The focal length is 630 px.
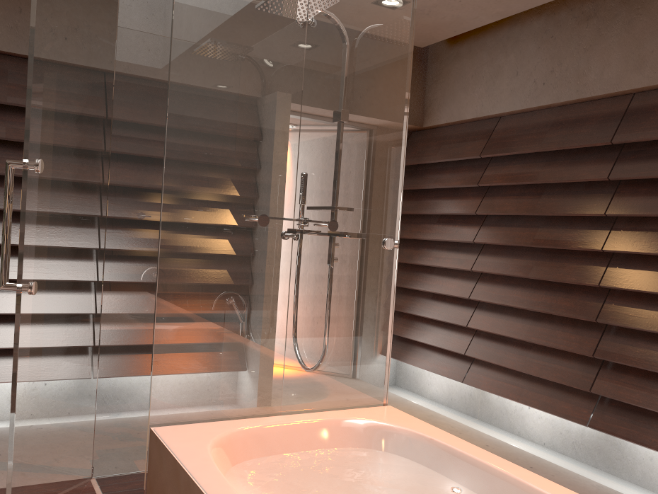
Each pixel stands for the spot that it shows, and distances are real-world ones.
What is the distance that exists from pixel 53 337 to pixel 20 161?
605 mm

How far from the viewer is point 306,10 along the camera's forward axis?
212 cm

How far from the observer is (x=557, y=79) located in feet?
12.3

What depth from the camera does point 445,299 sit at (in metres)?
4.52

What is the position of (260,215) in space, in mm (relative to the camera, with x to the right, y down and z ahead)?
(-228, -104, 2077)

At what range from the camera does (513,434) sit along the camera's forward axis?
4.02 m

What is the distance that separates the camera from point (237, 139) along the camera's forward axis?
202 cm

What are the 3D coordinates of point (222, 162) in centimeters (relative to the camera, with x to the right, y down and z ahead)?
(-34, -27, 200)

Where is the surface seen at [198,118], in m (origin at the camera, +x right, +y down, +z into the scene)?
(-0.41, -0.40, 1.96)

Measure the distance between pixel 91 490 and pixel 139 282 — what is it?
2.90 ft

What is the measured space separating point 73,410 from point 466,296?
2.66m

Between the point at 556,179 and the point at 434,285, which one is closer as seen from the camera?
the point at 556,179

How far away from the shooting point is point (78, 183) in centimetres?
228

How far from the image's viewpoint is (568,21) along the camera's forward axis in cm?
370

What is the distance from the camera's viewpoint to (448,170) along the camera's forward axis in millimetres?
4538

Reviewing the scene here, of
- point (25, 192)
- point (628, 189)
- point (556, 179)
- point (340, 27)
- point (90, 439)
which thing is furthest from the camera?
point (556, 179)

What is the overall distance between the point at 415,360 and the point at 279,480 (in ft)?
9.86

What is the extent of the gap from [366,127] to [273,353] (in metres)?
0.87

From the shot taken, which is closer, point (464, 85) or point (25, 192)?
point (25, 192)

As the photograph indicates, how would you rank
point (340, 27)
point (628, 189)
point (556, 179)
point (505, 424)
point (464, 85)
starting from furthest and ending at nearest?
point (464, 85) → point (505, 424) → point (556, 179) → point (628, 189) → point (340, 27)

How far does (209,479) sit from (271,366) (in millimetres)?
613

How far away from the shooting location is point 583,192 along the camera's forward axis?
3538 mm

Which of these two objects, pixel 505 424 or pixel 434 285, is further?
pixel 434 285
